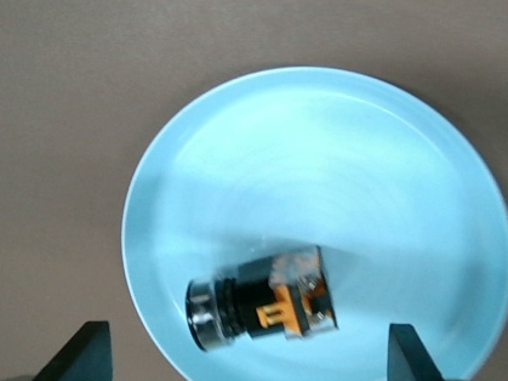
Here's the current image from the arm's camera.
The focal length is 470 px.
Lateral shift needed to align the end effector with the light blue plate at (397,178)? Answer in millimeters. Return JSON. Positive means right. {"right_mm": 64}
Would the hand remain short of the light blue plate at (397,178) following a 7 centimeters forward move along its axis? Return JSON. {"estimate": false}
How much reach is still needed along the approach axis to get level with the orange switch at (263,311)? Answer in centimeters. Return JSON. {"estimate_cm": 4.4}
